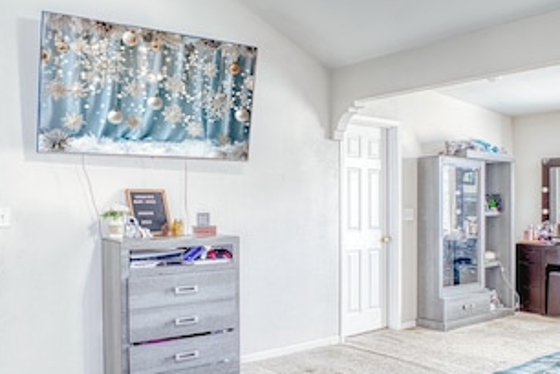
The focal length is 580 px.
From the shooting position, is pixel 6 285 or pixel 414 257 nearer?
pixel 6 285

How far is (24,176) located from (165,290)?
107 centimetres

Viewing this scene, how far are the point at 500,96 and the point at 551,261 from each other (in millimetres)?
1876

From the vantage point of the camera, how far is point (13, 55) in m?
3.52

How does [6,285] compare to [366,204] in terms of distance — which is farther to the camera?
[366,204]

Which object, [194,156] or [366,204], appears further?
[366,204]

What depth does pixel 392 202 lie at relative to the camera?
18.0ft

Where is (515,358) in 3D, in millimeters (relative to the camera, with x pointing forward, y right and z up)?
(4424, 1872, -1364)

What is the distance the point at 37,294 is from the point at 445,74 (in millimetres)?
2982

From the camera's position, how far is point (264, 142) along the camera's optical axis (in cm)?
451

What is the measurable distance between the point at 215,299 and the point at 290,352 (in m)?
1.21

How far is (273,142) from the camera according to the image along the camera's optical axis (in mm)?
4570

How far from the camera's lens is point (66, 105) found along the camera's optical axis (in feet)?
11.6

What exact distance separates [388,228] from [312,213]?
41.0 inches

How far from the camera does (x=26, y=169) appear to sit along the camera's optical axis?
11.6ft

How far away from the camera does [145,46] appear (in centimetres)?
376

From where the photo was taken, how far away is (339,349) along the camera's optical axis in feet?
15.5

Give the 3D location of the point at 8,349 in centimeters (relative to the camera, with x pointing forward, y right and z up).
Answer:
(343, -159, -96)

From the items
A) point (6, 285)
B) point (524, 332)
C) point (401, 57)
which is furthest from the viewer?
point (524, 332)

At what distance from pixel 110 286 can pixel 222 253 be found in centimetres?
72

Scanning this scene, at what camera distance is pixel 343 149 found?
16.6 feet

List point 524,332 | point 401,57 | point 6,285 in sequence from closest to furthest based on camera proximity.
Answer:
point 6,285, point 401,57, point 524,332

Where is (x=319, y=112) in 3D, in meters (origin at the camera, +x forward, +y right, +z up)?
(4.88, 0.34, 0.61)
